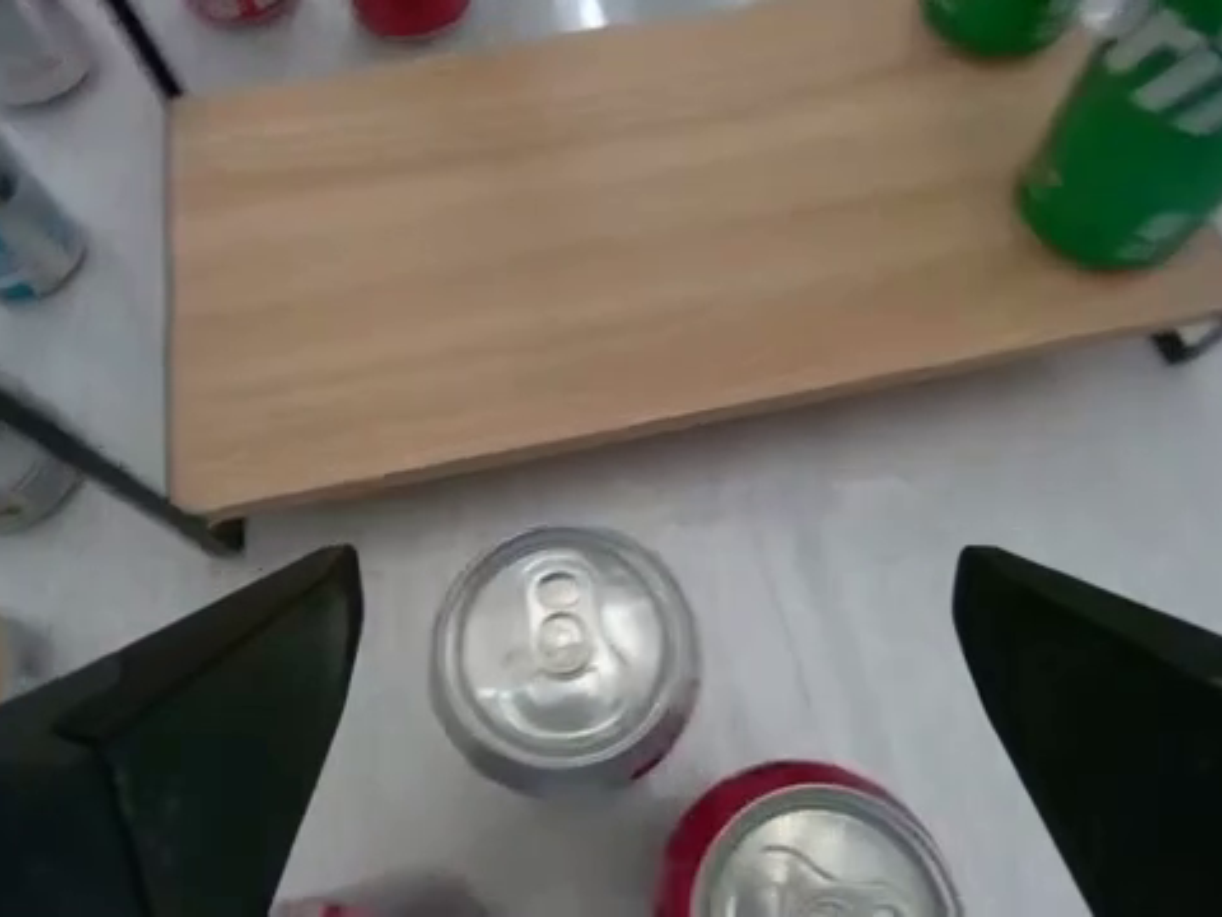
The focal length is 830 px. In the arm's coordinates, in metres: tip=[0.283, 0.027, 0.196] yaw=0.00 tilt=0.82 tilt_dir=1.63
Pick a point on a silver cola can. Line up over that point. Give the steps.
Silver cola can: pixel (568, 653)
Spot straight below the gripper: (648, 701)
Error right in the picture ≈ -0.017 m
Error up in the picture ≈ 0.010 m
Picture right, in the arm's axes = (cos(yaw), sin(yaw)) = (cos(0.00), sin(0.00)) = (1.000, 0.000)
Picture up, in the arm's axes = (-sin(yaw), cos(yaw)) = (0.000, 1.000)
Move = error right × picture right + error up × picture up = -0.017 × (1.000, 0.000) + 0.010 × (0.000, 1.000) = (-0.017, 0.010) m
New position = tip + move = (0.283, 0.027) + (-0.017, 0.010) = (0.266, 0.037) m
Length of the move = √((-0.017)² + 0.010²) = 0.01972 m
Lined up to begin with (within 0.02 m)? 0.01972 < 0.02, so yes
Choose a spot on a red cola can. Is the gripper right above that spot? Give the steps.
Red cola can: pixel (795, 841)
Spot straight below the gripper: (648, 701)
Error right in the picture ≈ 0.029 m
Error up in the picture ≈ -0.027 m
Picture right, in the arm's axes = (cos(yaw), sin(yaw)) = (cos(0.00), sin(0.00)) = (1.000, 0.000)
Picture up, in the arm's axes = (-sin(yaw), cos(yaw)) = (0.000, 1.000)
Move = error right × picture right + error up × picture up = 0.029 × (1.000, 0.000) + (-0.027) × (0.000, 1.000) = (0.029, -0.027) m
New position = tip + move = (0.283, 0.027) + (0.029, -0.027) = (0.312, 0.000) m
Length of the move = √(0.029² + (-0.027)²) = 0.040 m
Lined up (within 0.02 m)? 0.040 ≥ 0.02, so no
